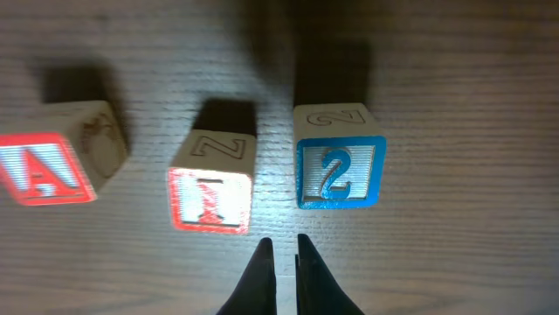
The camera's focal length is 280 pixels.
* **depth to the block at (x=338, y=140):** 92 millimetres.
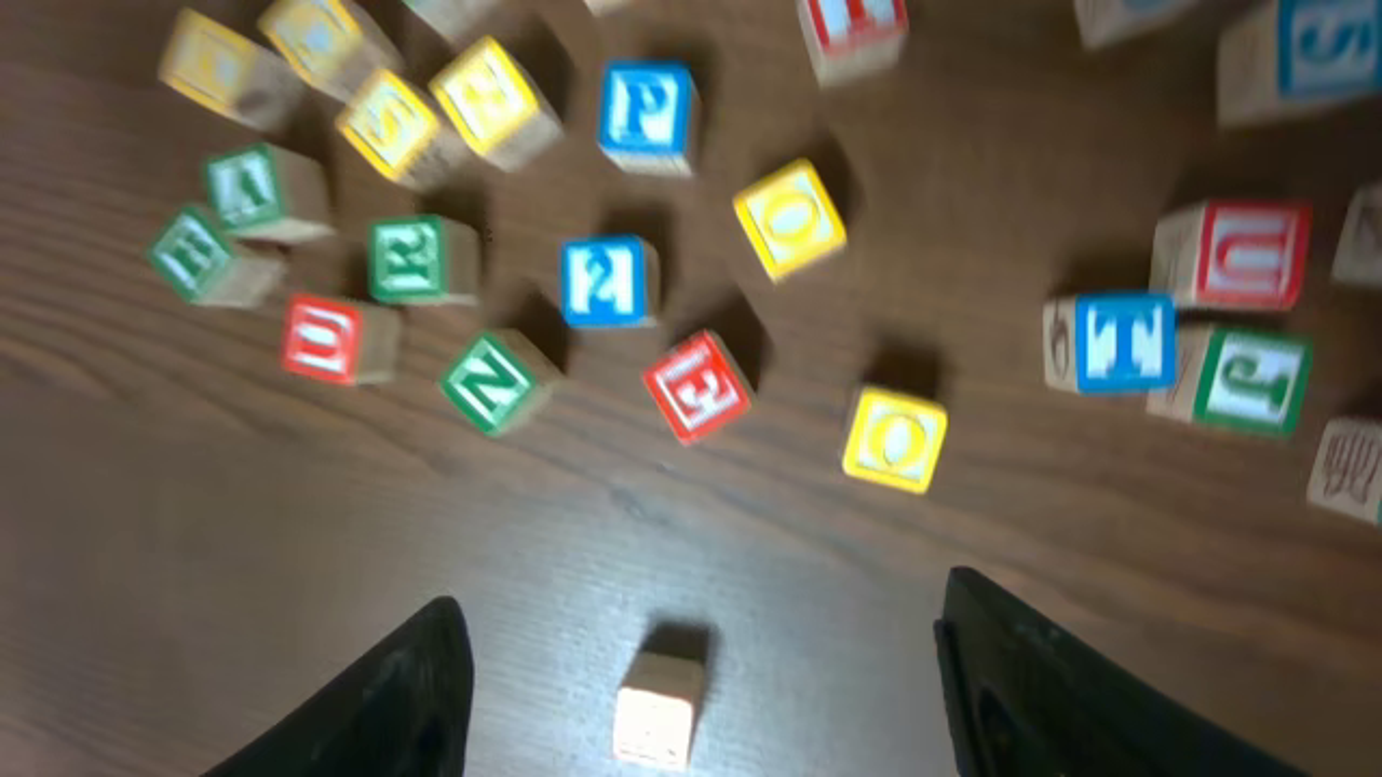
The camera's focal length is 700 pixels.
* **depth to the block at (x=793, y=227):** 239 millimetres.
